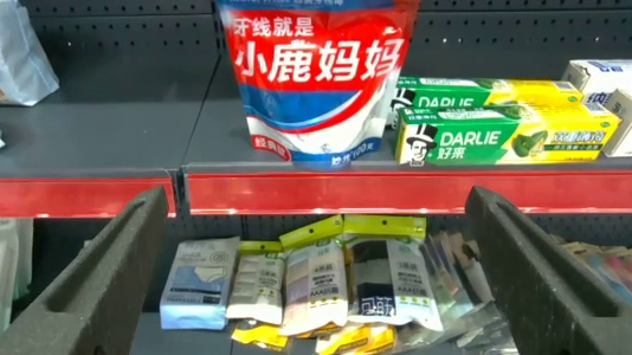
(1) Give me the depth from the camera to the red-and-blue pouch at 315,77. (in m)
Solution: 0.302 metres
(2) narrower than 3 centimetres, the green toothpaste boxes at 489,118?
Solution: no
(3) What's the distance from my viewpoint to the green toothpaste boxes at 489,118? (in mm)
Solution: 338 millimetres
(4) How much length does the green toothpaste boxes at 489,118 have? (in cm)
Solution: 19.9 centimetres
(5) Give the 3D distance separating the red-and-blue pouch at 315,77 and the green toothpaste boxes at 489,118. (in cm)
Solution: 16.2 centimetres
